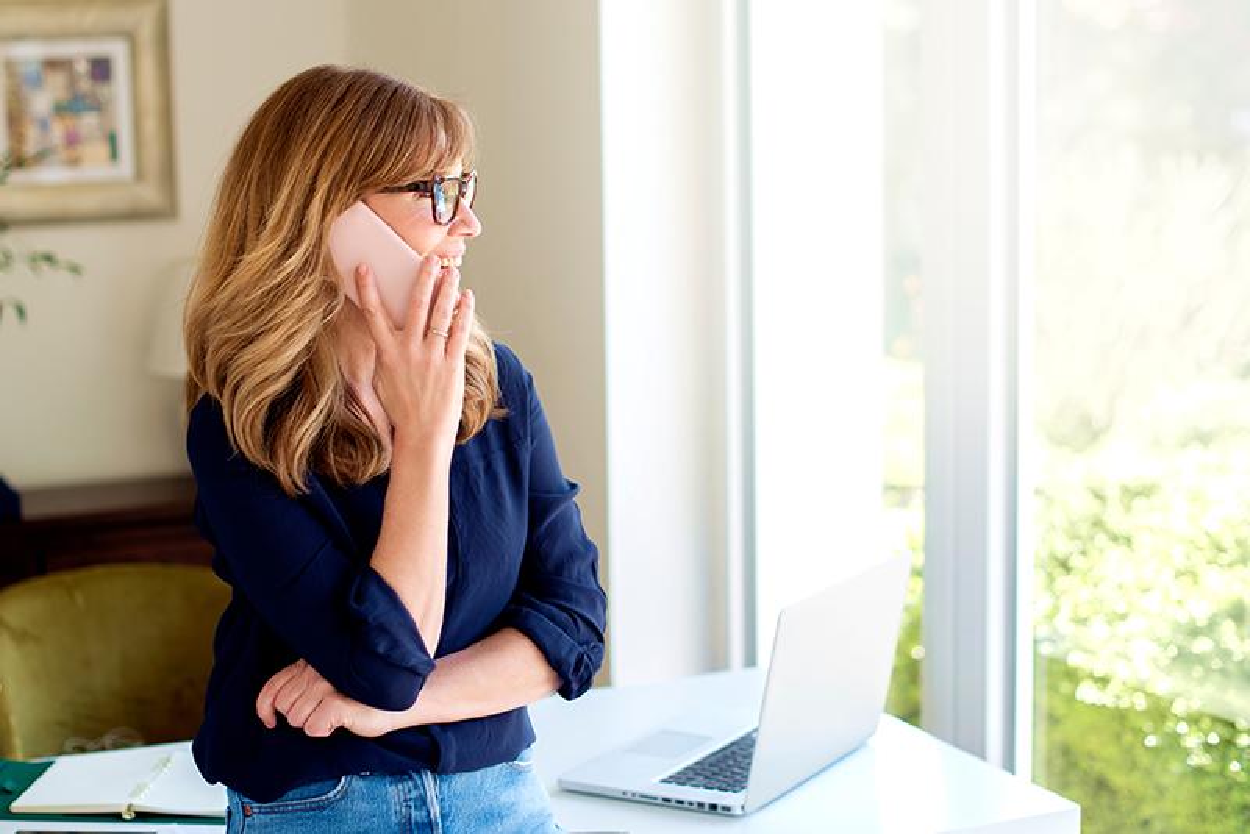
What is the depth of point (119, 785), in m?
1.965
